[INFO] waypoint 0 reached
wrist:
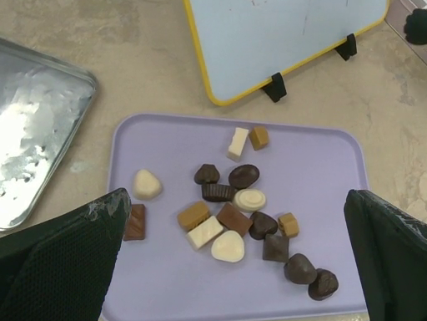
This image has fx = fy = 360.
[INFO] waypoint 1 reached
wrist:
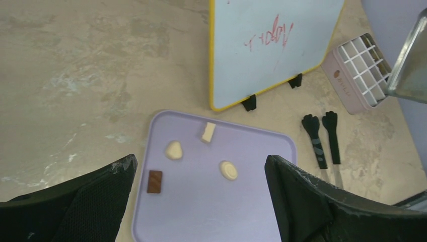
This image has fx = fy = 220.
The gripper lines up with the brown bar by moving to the left.
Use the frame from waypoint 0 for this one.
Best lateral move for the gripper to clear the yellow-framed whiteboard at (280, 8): left.
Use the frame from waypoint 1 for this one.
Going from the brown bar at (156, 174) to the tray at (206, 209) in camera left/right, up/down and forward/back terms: 7.8 cm right, 6.7 cm down and 3.0 cm forward.
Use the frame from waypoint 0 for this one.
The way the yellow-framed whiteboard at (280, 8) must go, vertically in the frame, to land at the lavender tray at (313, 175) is down.
